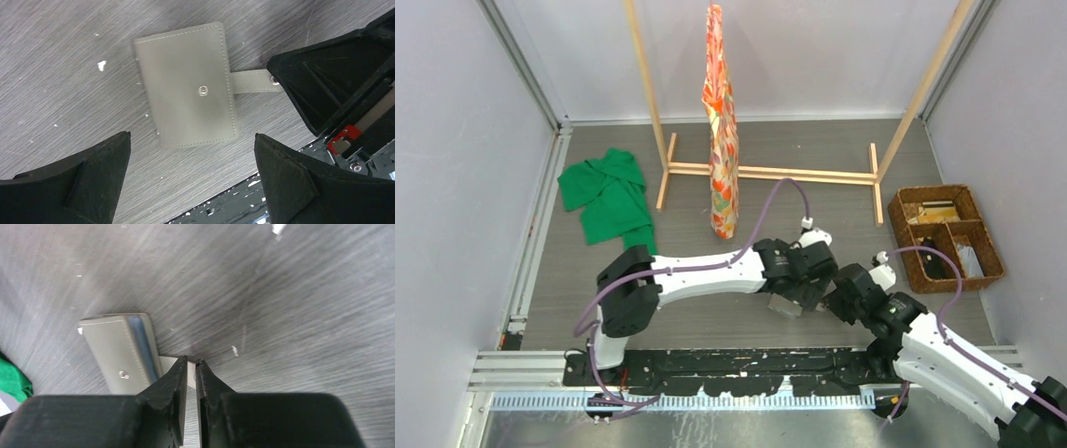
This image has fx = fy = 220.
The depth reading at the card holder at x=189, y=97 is 0.185 m.
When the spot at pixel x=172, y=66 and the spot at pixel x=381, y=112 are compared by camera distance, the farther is the spot at pixel x=172, y=66.
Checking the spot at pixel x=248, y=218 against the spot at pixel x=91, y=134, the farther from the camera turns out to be the spot at pixel x=248, y=218.
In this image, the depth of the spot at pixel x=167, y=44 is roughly 0.171 m.
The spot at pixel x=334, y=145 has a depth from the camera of 0.120 m.
